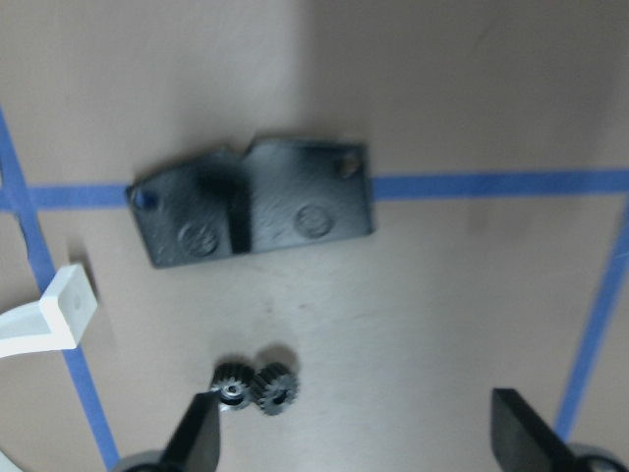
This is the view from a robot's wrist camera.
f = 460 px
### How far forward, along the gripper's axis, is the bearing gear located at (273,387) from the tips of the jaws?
Something like 45 mm.

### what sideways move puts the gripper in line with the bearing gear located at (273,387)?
32 mm left, roughly.

